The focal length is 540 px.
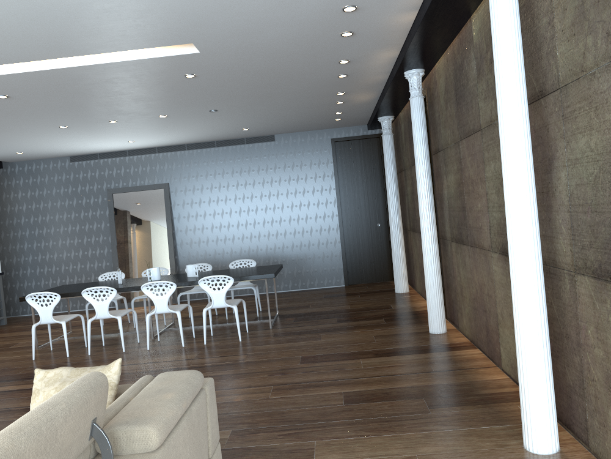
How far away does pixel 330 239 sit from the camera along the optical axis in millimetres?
10323

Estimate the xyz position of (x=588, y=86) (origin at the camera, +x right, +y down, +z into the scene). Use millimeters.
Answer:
(1370, -690, 2616)

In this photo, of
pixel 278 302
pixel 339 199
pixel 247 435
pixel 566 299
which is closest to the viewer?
pixel 566 299

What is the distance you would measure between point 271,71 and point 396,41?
1376 mm

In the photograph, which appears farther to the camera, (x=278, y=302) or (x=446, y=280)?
(x=278, y=302)

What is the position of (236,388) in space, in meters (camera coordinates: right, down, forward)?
(-0.60, 1.39, 4.74)

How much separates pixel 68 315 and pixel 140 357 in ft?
4.72

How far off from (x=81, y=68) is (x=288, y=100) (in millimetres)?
2928

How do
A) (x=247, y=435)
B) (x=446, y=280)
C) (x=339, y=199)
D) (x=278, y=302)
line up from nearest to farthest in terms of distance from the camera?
1. (x=247, y=435)
2. (x=446, y=280)
3. (x=278, y=302)
4. (x=339, y=199)

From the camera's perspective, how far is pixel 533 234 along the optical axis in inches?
118

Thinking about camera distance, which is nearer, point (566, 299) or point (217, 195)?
point (566, 299)

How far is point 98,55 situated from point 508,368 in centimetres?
445

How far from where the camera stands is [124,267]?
10.4 metres

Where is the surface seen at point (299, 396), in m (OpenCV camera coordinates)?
(-0.05, 1.35, 4.38)

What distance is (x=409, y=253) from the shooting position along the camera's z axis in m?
9.27

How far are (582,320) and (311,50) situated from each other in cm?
344

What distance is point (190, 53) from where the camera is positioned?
16.1 ft

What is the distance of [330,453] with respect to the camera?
10.8 ft

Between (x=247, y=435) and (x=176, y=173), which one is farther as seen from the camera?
(x=176, y=173)

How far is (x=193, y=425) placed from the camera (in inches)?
103

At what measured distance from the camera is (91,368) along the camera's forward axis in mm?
3021

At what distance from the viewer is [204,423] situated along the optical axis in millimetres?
2831

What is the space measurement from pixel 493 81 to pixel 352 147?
6.34 m
